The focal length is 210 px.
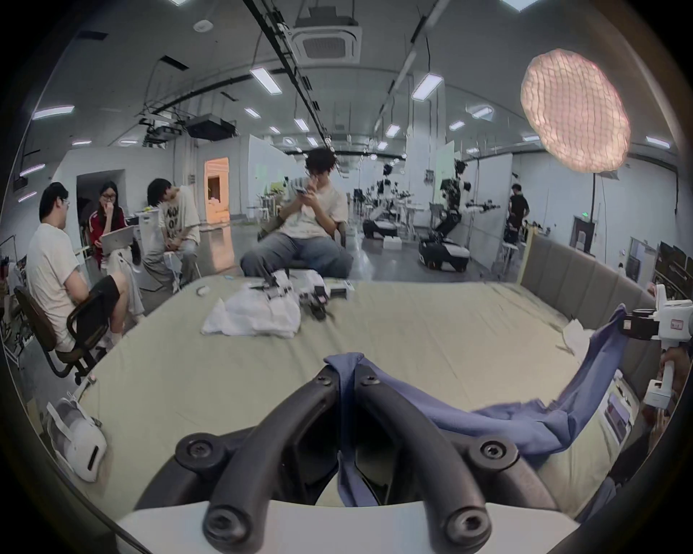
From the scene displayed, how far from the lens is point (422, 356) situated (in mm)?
539

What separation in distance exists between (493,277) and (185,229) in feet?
12.189

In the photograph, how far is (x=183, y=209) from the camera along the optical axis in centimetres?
141.2

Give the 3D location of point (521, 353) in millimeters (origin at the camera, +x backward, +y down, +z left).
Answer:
(-505, 263, -600)

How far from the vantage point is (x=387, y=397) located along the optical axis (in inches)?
2.93

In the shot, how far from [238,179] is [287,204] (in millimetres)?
5911

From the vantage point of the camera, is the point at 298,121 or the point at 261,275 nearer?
the point at 261,275

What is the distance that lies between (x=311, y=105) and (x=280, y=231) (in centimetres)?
665.7

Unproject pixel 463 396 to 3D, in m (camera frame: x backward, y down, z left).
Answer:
(-0.395, 0.294, -0.287)

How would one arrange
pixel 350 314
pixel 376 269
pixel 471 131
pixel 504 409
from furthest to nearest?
pixel 471 131, pixel 376 269, pixel 350 314, pixel 504 409

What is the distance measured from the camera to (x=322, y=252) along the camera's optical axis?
3.818ft

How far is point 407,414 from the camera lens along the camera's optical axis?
0.063 metres

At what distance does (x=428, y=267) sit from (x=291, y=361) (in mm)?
2522

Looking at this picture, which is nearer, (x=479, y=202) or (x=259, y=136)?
(x=479, y=202)

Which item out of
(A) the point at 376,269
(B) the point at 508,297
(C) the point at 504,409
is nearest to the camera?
(C) the point at 504,409

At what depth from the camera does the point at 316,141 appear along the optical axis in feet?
21.688

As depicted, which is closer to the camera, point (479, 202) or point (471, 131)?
point (479, 202)

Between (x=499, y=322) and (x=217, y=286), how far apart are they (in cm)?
127.5

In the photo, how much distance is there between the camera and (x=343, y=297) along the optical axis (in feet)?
2.789

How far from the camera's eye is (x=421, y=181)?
5.101 metres

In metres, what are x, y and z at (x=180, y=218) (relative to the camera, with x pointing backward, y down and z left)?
(-1.425, -0.544, 1.528)

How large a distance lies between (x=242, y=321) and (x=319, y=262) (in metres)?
0.618

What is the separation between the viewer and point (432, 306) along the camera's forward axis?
32.05 inches
